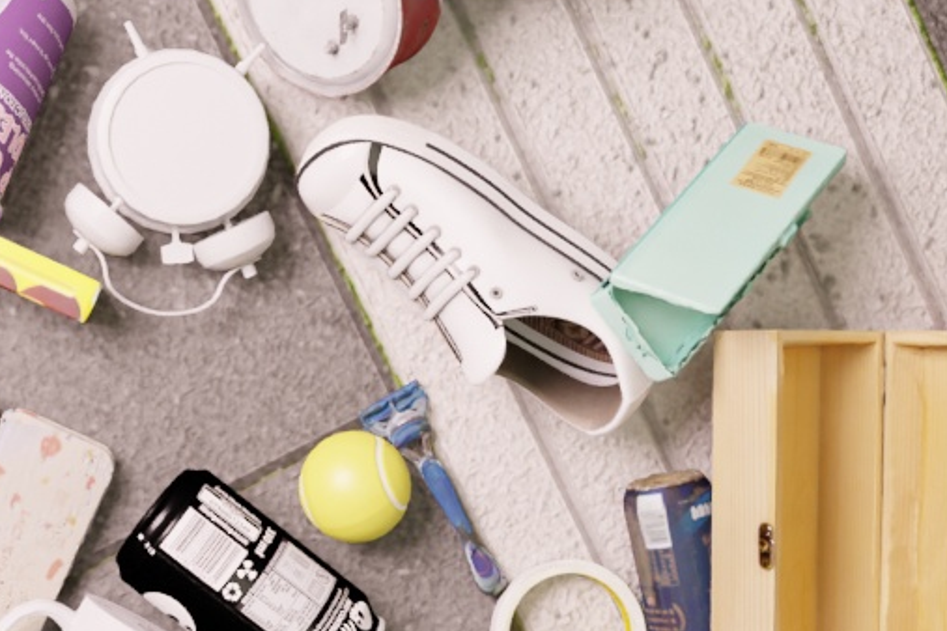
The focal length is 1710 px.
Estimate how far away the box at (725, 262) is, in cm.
98.0
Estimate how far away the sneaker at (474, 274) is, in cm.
97.6
